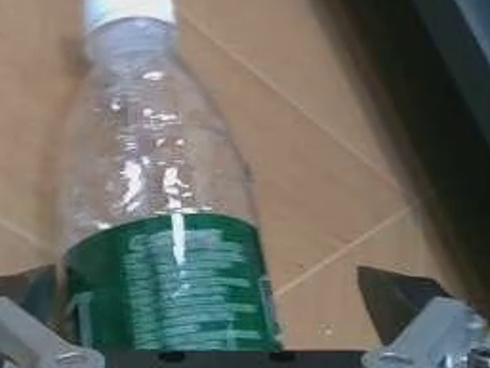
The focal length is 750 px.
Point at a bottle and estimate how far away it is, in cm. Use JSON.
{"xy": [163, 271], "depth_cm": 19.5}
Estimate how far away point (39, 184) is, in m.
0.240
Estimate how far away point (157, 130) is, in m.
0.223
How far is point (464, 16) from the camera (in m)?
0.359
